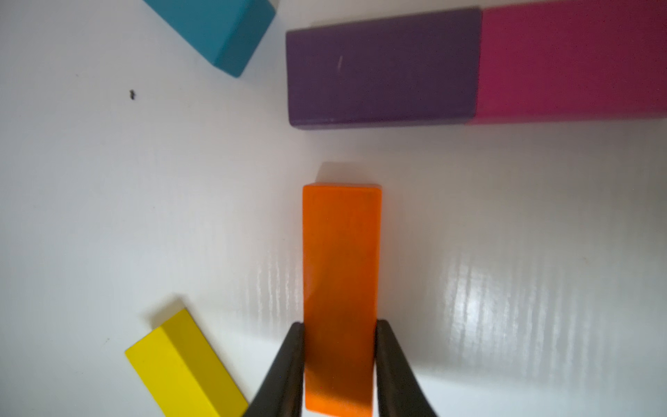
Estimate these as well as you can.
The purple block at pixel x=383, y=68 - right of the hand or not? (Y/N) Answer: Y
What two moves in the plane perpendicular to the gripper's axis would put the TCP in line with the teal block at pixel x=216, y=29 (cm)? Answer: Left: 4.4 cm, up: 10.4 cm
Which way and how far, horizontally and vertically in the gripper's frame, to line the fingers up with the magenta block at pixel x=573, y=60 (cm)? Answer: Right: 6.7 cm, up: 9.3 cm
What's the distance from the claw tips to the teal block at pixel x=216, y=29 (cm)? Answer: 12.0 cm
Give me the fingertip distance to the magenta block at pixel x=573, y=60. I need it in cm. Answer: 11.5 cm
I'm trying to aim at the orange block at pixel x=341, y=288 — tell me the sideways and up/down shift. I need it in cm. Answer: Right: 0.2 cm, up: 2.6 cm
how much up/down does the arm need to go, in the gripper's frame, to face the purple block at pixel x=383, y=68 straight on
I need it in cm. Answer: Up: 9.1 cm
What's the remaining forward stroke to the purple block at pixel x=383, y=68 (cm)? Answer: 2.4 cm
